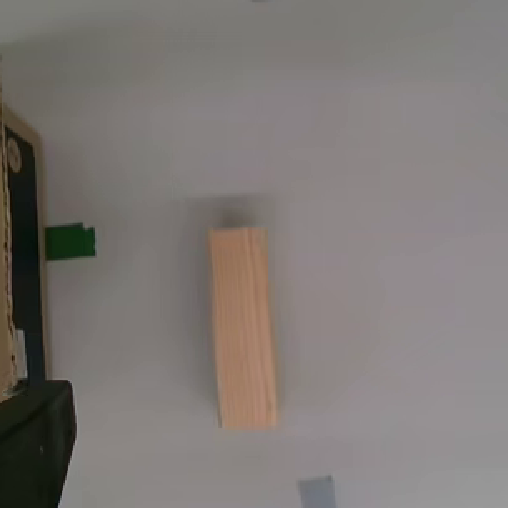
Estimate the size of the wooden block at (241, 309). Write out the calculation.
Physical span: about 12.4 cm
Endpoints: (236, 228), (249, 428)
Span in the image = sqrt((249 - 236)^2 + (428 - 228)^2) = 200 px
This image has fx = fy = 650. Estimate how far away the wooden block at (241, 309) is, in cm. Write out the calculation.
Depth = focal length * physical span / span in the image = 650 * 12.4 / 200 = 40.3 cm
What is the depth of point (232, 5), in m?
0.489
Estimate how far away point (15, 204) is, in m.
0.417
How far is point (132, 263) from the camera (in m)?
0.471
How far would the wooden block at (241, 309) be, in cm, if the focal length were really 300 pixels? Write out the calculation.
Depth = focal length * physical span / span in the image = 300 * 12.4 / 200 = 18.6 cm
